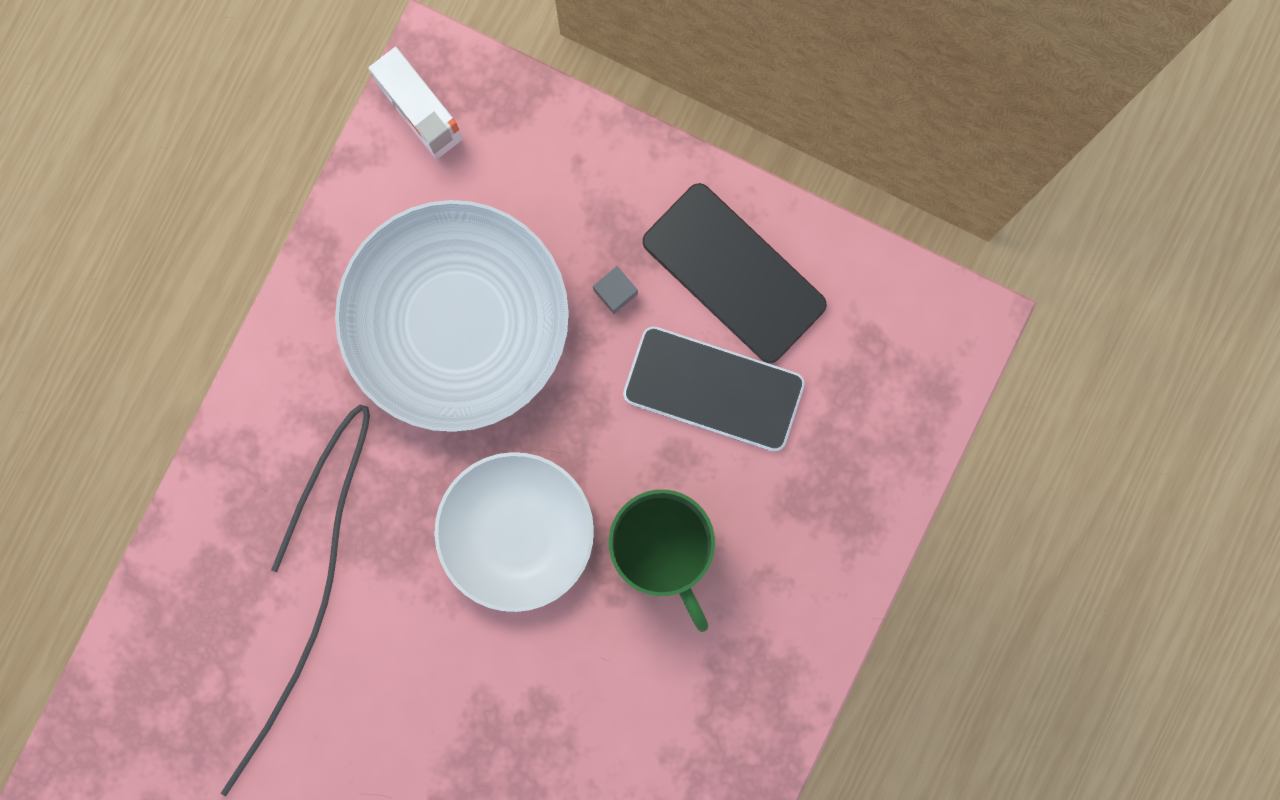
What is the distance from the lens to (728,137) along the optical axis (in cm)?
256.4

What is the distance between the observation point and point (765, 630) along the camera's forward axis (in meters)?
1.654

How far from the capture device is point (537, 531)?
5.440 ft

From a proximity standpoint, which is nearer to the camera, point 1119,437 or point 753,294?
point 753,294

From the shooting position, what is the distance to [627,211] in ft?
5.535

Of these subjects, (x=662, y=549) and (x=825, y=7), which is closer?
(x=662, y=549)

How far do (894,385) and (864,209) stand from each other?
0.915 m

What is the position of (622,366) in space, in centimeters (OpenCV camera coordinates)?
(-1.5, -2.8, 167.5)

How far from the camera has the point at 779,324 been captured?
167.0 centimetres

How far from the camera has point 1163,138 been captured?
8.409ft

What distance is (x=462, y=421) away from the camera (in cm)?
163.5

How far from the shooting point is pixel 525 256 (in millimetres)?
1659

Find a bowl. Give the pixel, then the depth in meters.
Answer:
(514, 532), 1.658 meters

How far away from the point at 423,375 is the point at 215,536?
219 millimetres

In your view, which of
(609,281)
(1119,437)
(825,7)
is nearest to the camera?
(609,281)

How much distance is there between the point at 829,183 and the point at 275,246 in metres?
0.714

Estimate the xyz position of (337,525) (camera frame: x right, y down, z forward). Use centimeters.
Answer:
(-25.1, 10.4, 165.8)

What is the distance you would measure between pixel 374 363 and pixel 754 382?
0.316 meters
